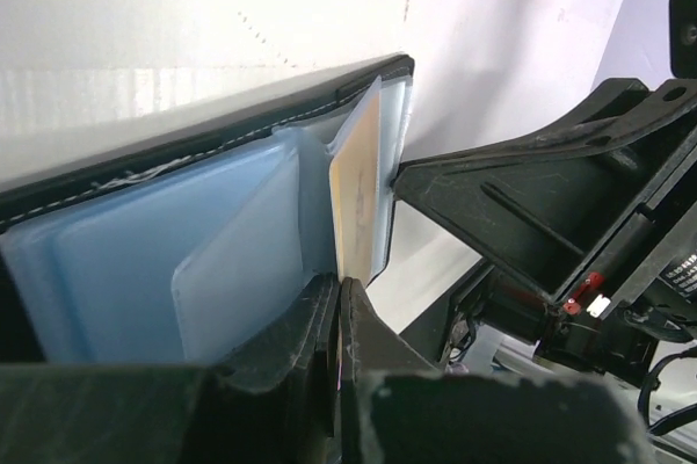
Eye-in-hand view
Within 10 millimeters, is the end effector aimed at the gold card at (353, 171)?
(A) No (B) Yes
A
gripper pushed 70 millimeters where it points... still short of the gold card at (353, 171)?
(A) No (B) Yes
A
